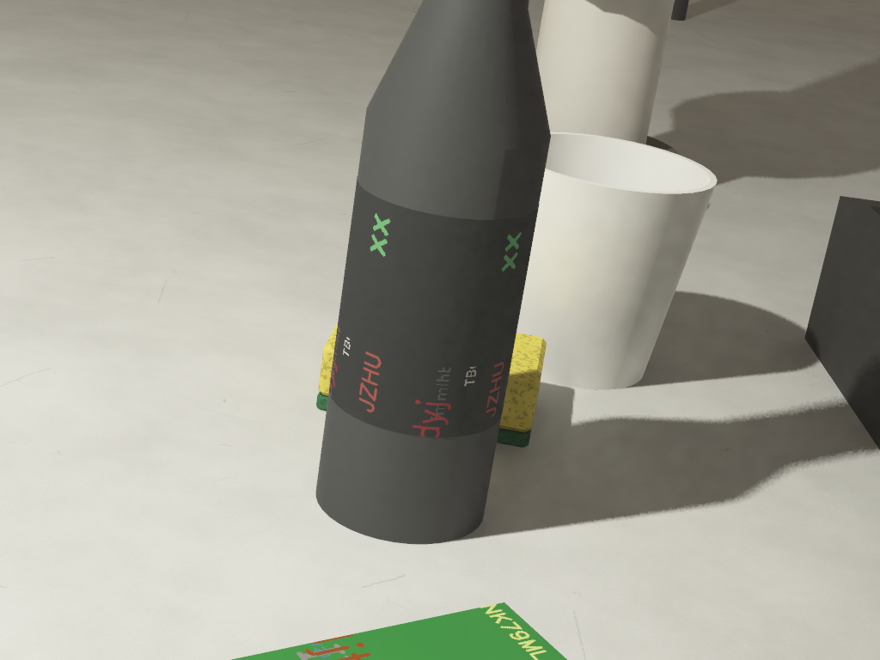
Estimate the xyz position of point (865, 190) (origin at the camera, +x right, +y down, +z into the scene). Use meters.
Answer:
(0.303, -0.099, 1.094)

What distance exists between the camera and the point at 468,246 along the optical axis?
18.87 inches

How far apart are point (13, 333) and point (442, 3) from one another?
260 millimetres

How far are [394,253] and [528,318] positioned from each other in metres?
0.19

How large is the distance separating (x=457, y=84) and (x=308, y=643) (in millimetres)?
173

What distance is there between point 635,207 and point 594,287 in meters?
0.04

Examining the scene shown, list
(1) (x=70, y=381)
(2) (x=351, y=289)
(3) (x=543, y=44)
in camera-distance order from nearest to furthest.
(2) (x=351, y=289), (1) (x=70, y=381), (3) (x=543, y=44)

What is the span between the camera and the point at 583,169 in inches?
27.80

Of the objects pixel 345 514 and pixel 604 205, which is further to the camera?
pixel 604 205

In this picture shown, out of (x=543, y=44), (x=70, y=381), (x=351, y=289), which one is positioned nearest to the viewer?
(x=351, y=289)

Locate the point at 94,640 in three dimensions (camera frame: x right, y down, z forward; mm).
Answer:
(-98, 88, 437)

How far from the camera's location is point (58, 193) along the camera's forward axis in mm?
813

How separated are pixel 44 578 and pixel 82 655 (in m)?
0.04

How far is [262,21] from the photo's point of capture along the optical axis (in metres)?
1.35

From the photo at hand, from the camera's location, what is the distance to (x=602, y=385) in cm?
66.8

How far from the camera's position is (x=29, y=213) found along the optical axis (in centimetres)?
77.6

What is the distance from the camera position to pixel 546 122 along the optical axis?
0.49m

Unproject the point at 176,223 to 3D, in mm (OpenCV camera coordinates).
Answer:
(-137, -55, 797)

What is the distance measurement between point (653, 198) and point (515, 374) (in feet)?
0.31

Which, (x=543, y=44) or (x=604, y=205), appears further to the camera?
(x=543, y=44)

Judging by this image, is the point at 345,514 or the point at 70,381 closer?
the point at 345,514

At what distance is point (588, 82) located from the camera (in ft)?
2.96

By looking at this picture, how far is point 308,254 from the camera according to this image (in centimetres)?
78.0
